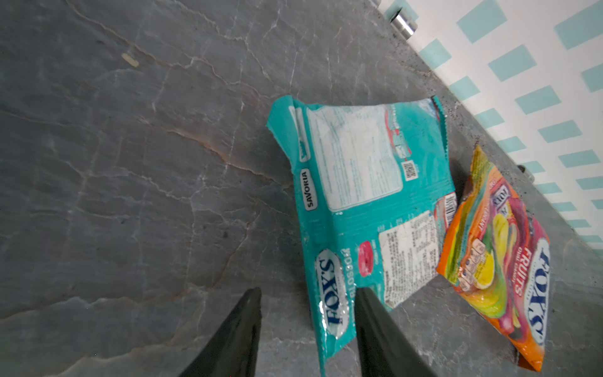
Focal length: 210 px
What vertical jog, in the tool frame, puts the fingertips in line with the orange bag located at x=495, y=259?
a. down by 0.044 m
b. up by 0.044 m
a
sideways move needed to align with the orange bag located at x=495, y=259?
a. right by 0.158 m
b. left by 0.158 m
a
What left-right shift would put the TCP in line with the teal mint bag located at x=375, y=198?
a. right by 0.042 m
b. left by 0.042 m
a
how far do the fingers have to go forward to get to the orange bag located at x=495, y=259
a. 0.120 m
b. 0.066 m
b
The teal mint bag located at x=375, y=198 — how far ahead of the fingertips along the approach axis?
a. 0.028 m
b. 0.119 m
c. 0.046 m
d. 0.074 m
c
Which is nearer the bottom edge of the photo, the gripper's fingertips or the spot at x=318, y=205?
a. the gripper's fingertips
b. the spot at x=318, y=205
a
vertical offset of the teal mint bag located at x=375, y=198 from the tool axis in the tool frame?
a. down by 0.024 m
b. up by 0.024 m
b
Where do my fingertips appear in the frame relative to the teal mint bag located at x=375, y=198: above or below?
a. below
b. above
a
